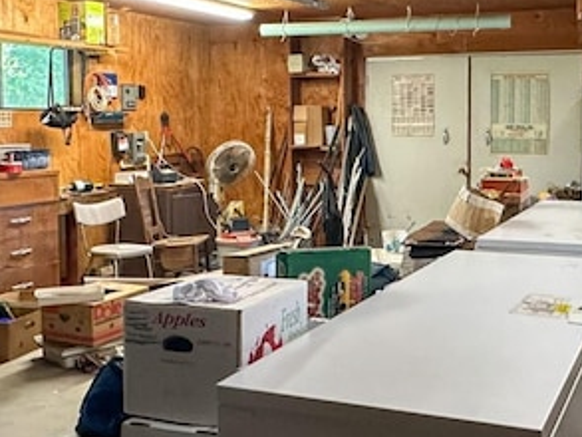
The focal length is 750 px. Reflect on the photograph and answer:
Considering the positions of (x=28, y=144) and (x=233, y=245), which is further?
(x=28, y=144)

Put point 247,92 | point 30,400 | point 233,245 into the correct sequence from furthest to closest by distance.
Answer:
point 247,92, point 233,245, point 30,400

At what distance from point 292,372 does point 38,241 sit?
4.53 metres

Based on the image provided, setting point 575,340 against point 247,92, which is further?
point 247,92

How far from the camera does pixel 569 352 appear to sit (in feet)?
5.40

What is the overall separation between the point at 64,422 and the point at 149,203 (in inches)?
114

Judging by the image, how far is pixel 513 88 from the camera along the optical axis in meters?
6.61

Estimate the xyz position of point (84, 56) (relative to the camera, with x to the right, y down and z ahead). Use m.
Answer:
(-1.70, -1.37, 6.44)

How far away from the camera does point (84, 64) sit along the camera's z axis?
6.45 meters

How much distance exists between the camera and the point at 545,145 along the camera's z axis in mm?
6546

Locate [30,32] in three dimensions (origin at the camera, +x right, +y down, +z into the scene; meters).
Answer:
(-1.99, -1.45, 6.01)

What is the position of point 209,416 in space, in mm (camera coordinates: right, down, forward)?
(-192, 483, 1944)

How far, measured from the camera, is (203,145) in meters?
7.83

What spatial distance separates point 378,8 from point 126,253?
3176 millimetres

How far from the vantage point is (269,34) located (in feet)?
23.3

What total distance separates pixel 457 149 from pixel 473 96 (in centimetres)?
52

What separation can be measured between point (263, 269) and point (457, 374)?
175cm

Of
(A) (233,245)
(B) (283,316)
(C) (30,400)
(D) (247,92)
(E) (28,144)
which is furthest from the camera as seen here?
(D) (247,92)

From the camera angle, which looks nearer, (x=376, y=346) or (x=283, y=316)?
(x=376, y=346)

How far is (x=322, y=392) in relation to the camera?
1.46 meters

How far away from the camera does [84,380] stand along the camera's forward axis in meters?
4.35

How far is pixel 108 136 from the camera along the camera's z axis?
674cm

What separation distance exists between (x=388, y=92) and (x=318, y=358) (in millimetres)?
5770
